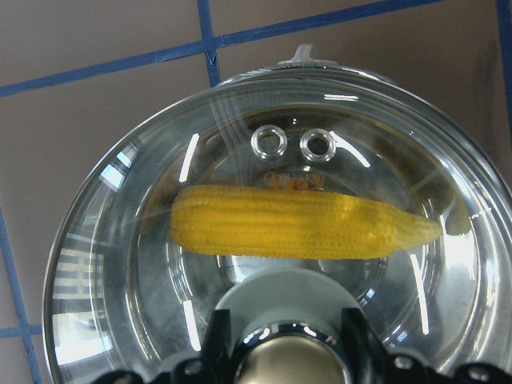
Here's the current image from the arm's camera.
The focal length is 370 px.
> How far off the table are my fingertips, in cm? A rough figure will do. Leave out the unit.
17
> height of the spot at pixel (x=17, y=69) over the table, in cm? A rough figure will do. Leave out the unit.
0
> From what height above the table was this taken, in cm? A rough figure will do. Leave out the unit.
33
